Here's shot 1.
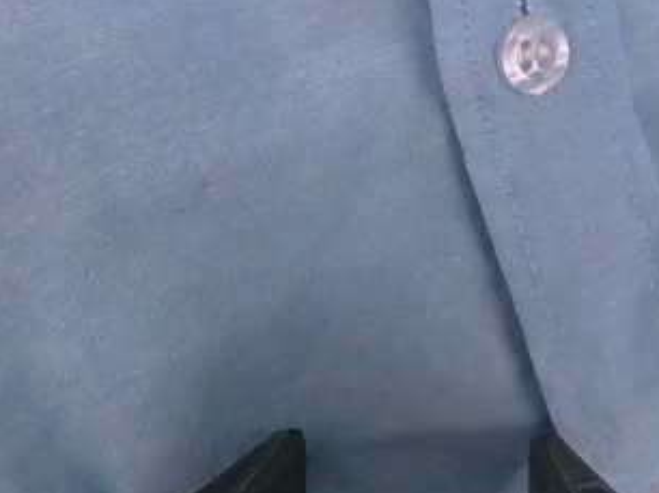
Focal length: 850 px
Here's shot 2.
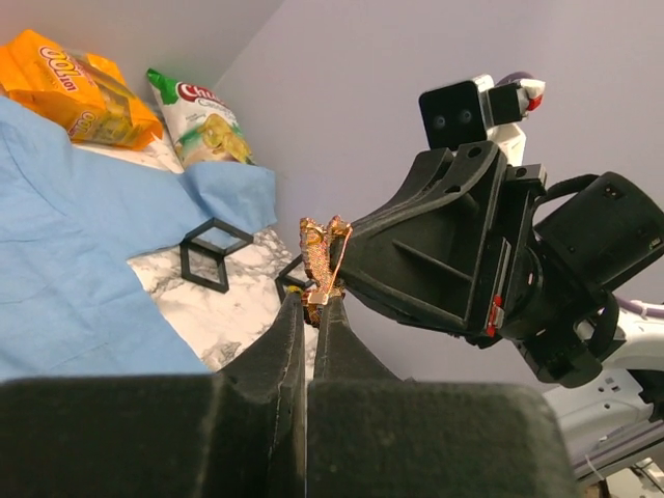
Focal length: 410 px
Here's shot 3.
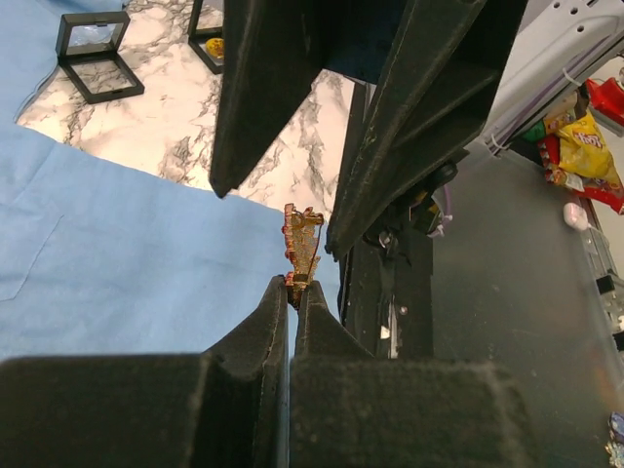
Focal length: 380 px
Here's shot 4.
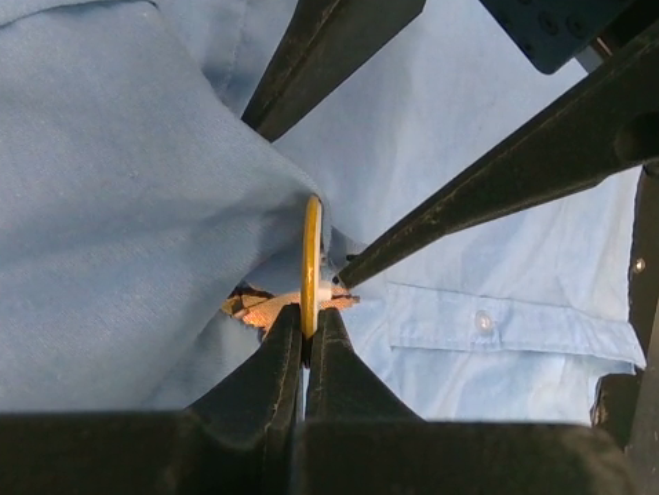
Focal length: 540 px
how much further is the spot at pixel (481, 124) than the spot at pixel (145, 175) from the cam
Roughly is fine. 15 cm
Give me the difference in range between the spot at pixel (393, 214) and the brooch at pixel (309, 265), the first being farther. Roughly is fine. 12 cm
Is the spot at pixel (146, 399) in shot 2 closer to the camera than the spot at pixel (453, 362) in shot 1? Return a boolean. True
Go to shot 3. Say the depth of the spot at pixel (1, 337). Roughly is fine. 29 cm
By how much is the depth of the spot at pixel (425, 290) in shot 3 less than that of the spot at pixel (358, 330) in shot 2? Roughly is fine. 33 cm
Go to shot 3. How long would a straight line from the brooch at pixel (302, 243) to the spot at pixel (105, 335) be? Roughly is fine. 26 cm
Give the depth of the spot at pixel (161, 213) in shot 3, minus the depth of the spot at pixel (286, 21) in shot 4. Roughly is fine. 19 cm
